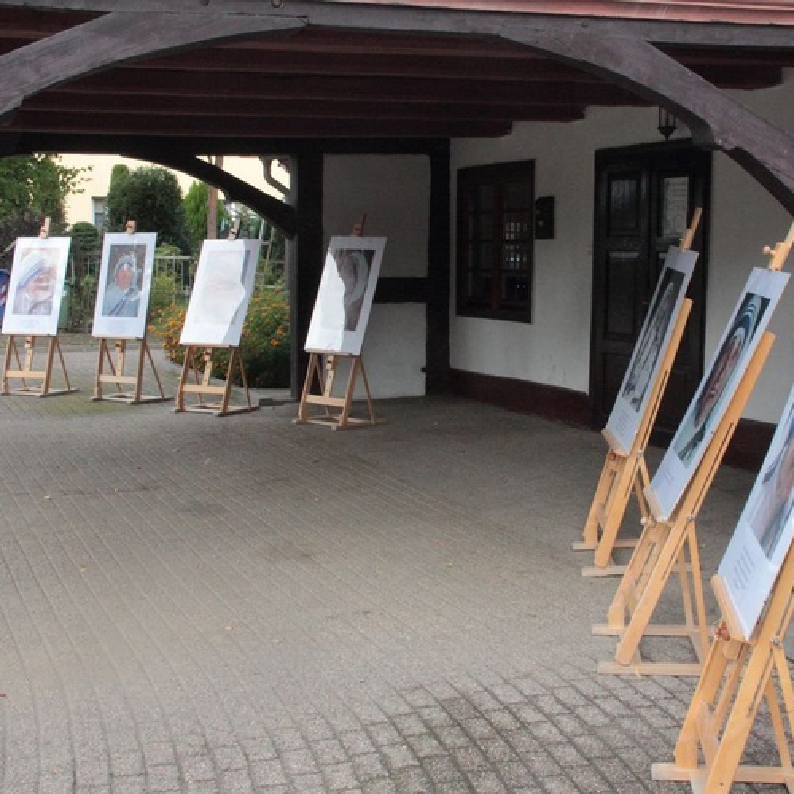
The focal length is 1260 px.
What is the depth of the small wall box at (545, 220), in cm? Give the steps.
Opposite edges: (544, 195), (544, 240)
True size ≈ 38.5 cm
Size in pixels = 240 - 195 = 45 px
Distance from the camera = focal length × true size / size in pixels = 1260 × 38.5 / 45 = 1078.0 cm
